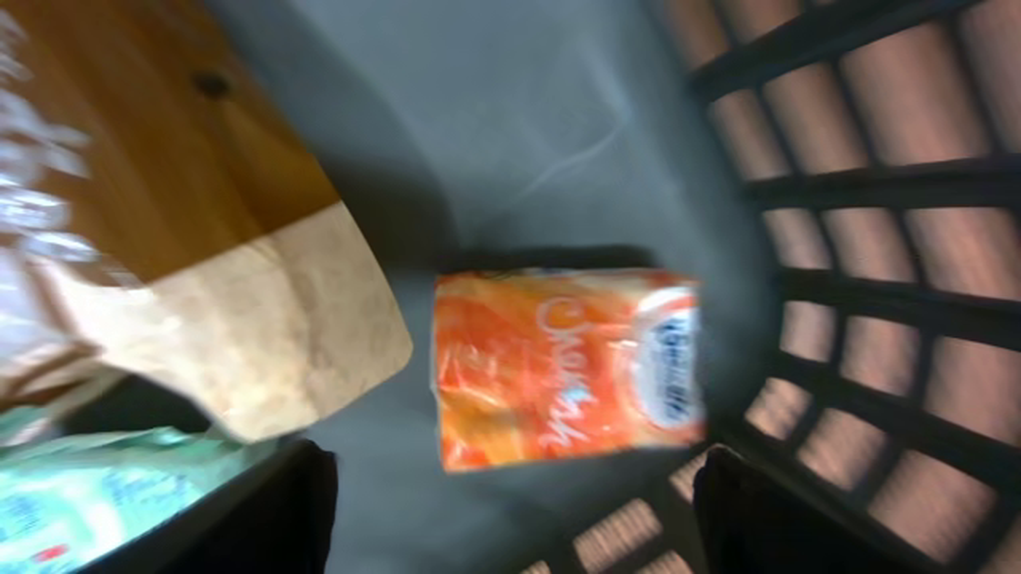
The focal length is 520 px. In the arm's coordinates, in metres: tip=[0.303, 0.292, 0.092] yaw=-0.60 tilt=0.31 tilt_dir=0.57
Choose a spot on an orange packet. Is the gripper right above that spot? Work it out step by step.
Orange packet: pixel (565, 343)
Going straight down, the gripper lands at: (488, 388)
Gap right in the image ≈ 0.020 m
Gap up in the image ≈ 0.013 m
Image right, in the arm's axes = (cos(yaw), sin(yaw)) = (cos(-0.60), sin(-0.60)) = (0.825, -0.565)
Image up, in the arm's axes = (-sin(yaw), cos(yaw)) = (0.565, 0.825)
Move = gap right × image right + gap up × image up = 0.020 × (0.825, -0.565) + 0.013 × (0.565, 0.825) = (0.024, -0.001) m
Goal = tip + move = (0.303, 0.292) + (0.024, -0.001) = (0.327, 0.291) m
Length of the move = √(0.024² + (-0.001)²) = 0.024 m
Lined up (within 0.02 m)? 0.024 ≥ 0.02, so no
